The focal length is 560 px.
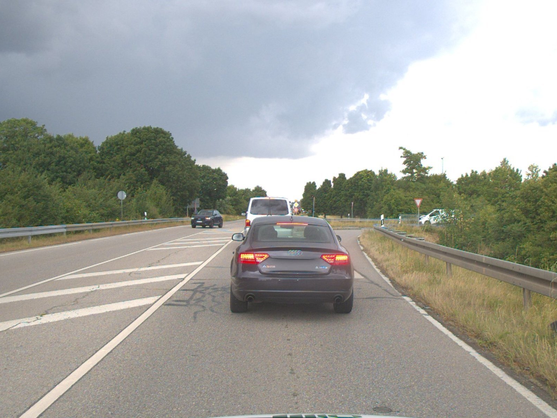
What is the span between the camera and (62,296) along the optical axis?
31.8 ft

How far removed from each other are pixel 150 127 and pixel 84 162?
1354 cm

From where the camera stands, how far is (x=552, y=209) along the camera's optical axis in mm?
28568

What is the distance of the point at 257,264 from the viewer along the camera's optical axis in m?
7.52

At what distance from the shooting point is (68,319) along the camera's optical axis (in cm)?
775

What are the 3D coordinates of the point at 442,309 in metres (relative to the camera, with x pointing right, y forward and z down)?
(2.44, 8.32, 1.42)

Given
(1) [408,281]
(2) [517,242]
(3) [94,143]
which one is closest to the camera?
(1) [408,281]

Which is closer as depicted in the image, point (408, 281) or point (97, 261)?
point (408, 281)

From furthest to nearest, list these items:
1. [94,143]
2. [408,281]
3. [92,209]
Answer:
[94,143], [92,209], [408,281]

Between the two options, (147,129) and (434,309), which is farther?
(147,129)

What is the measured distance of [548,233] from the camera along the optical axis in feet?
91.9

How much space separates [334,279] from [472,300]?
8.34 feet

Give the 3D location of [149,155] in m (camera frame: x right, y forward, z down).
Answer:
(-16.62, 72.79, -6.59)

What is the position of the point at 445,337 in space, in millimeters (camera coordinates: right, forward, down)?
(2002, 6720, 1463)

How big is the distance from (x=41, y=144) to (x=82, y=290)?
60.8m

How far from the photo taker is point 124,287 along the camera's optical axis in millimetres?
11001

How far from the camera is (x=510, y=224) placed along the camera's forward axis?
30166 millimetres

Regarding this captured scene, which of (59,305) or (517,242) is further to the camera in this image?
(517,242)

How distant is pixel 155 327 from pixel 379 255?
11.4 metres

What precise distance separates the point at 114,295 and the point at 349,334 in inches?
189

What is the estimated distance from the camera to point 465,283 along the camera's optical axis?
10351 mm

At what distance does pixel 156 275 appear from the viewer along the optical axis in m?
13.0

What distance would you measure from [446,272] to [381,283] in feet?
4.54
